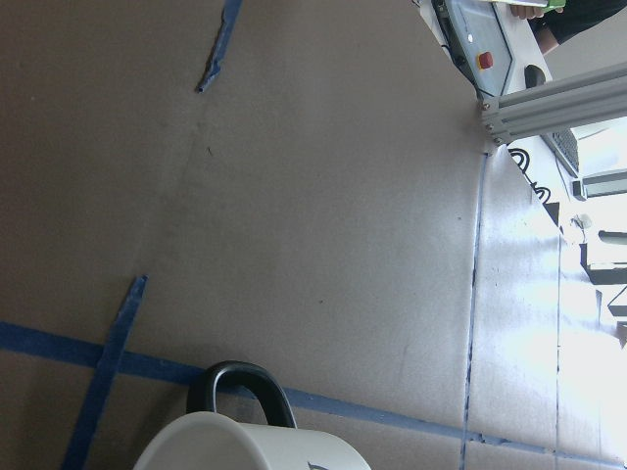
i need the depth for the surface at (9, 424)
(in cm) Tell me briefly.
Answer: The distance between the lens and the surface at (9, 424) is 17 cm.
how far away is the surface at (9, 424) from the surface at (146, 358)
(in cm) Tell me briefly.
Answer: Straight-line distance, the surface at (146, 358) to the surface at (9, 424): 6 cm.
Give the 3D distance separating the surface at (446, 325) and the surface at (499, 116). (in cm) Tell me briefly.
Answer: Measured point to point, the surface at (446, 325) and the surface at (499, 116) are 28 cm apart.
